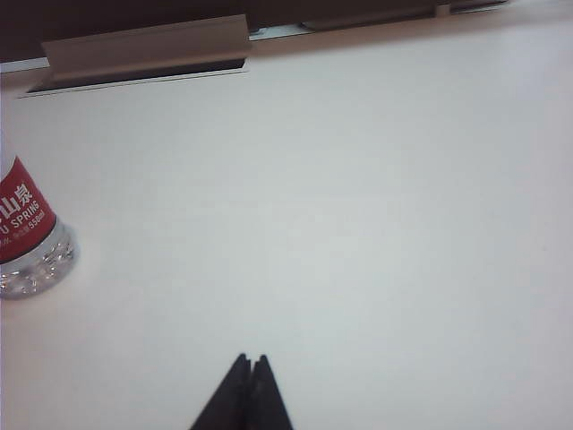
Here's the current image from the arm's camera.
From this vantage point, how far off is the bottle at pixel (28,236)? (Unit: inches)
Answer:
10.5 inches.
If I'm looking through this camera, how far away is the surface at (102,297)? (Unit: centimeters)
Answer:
28.2 centimeters.
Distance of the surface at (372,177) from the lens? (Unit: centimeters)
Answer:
34.9 centimeters.
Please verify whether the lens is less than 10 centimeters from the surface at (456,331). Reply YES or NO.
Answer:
NO.
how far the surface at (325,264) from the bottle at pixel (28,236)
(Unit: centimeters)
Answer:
19.7 centimeters.
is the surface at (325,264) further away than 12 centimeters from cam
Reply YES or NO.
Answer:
YES.
